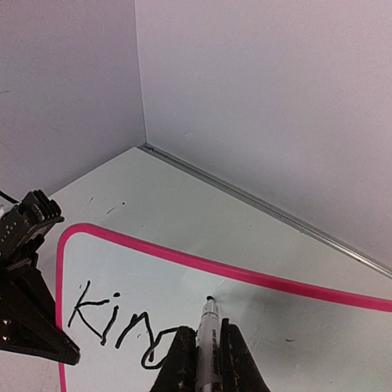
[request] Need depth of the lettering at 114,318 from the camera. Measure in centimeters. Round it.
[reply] 17 cm.
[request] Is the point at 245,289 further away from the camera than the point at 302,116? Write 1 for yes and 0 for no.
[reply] 0
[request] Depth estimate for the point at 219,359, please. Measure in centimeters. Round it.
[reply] 7 cm.
